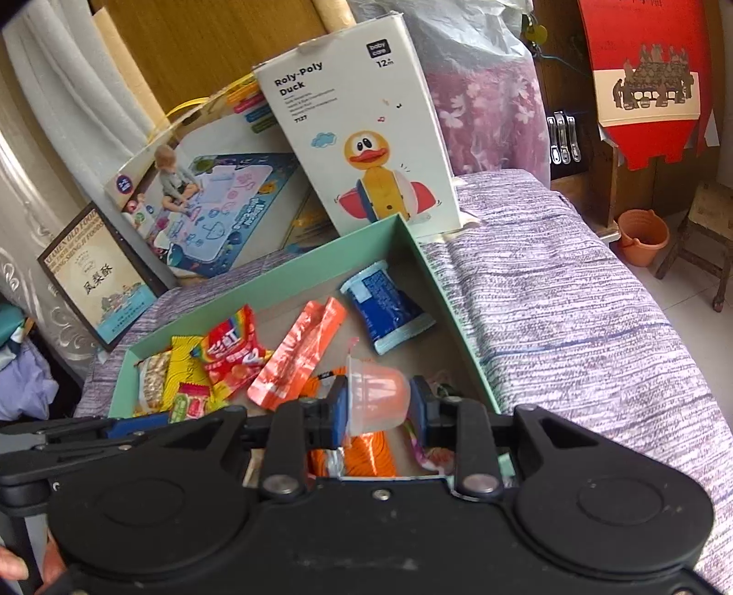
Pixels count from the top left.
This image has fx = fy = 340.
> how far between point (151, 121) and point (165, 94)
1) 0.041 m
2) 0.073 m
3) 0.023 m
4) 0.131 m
1) 0.041 m
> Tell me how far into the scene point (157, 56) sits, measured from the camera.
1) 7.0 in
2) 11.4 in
2) 11.4 in
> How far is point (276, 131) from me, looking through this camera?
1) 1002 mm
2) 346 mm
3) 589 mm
2) 346 mm
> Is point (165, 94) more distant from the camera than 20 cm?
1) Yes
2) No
1) Yes
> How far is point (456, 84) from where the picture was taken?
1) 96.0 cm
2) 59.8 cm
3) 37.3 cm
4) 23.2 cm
3) 37.3 cm
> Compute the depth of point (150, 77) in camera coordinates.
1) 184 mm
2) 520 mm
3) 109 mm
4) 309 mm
4) 309 mm
